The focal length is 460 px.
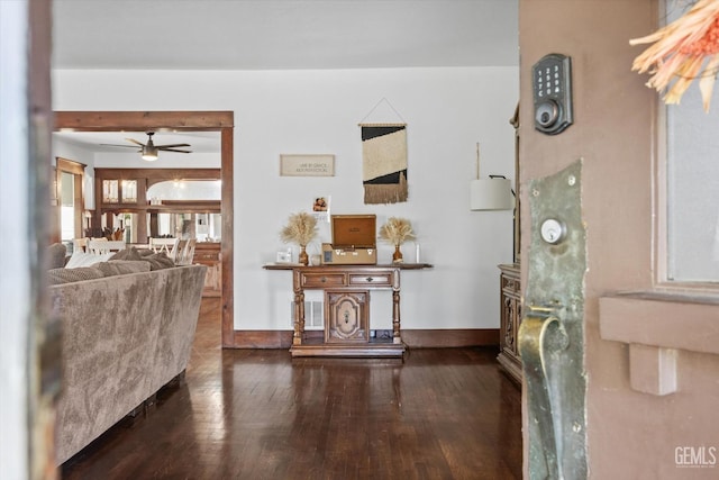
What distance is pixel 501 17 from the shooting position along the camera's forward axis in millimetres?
3658

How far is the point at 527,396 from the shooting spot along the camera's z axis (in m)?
0.88

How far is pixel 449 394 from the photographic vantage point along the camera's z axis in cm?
321

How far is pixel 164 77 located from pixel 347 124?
1.95 meters

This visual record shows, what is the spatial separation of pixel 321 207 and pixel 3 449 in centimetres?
446

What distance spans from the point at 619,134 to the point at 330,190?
4.00 meters

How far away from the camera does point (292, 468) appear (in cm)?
213

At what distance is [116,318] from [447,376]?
2.46m

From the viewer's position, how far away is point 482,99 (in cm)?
470

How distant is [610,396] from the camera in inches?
31.6

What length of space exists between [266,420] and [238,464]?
547 mm

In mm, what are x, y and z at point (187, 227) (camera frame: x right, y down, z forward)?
(-3569, -256, 9484)

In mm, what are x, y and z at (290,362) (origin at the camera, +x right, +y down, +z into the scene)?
(-620, 1098, 4109)

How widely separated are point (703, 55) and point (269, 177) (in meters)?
4.30

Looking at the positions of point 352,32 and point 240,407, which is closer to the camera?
point 240,407

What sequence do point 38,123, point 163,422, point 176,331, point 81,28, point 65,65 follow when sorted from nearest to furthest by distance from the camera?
point 38,123 → point 163,422 → point 176,331 → point 81,28 → point 65,65

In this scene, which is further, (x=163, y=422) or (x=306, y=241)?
(x=306, y=241)

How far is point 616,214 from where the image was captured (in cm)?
78

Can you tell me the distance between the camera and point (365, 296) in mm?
4309

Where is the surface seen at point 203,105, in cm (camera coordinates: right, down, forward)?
(-161, -140, 474)

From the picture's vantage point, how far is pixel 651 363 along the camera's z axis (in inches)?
29.2

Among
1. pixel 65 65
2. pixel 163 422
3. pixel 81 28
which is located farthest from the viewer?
pixel 65 65

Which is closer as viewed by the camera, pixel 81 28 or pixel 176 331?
pixel 176 331
